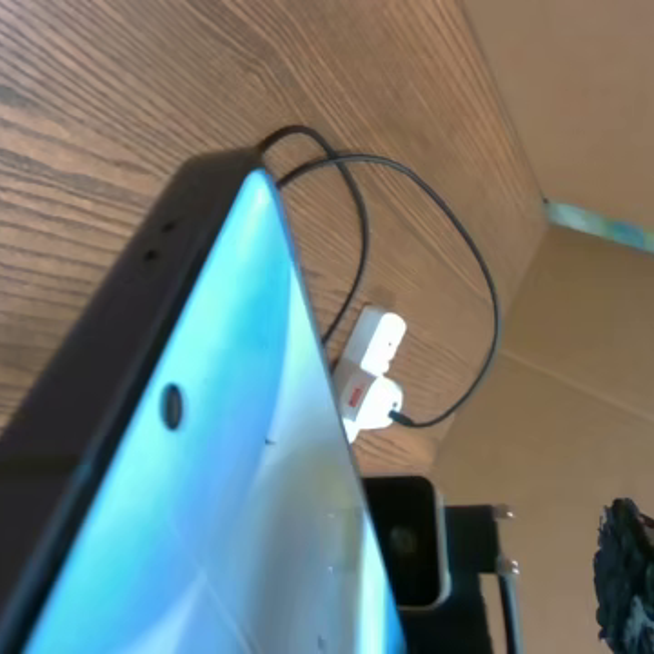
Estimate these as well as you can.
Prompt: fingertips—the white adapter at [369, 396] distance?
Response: Roughly 17.1 inches.

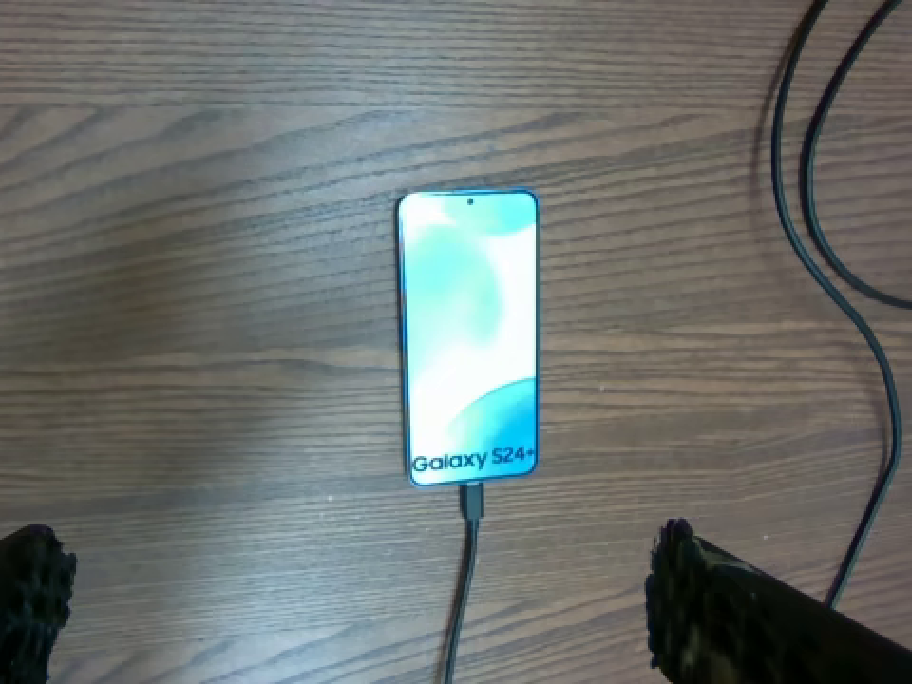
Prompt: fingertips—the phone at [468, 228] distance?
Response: Roughly 9.8 inches.

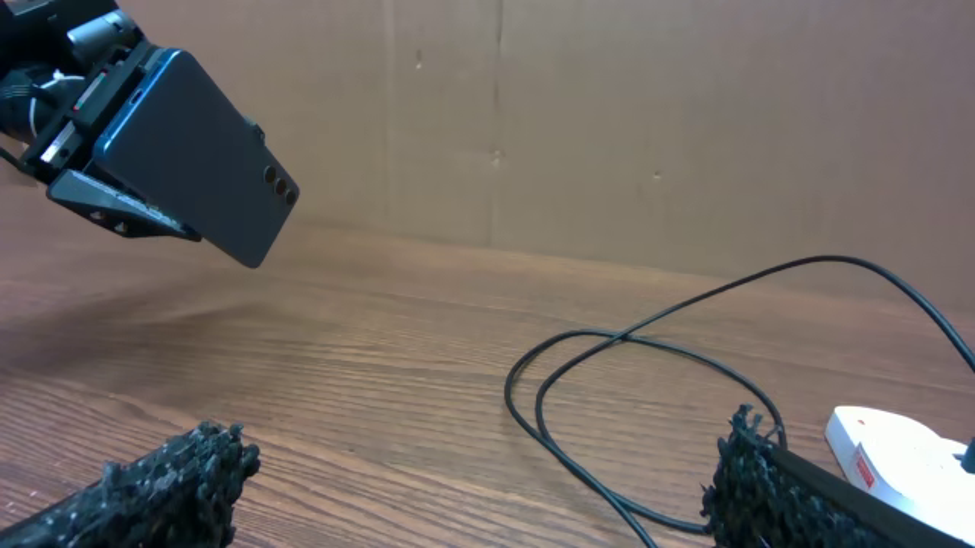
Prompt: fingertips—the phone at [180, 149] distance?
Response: Roughly 10.4 inches.

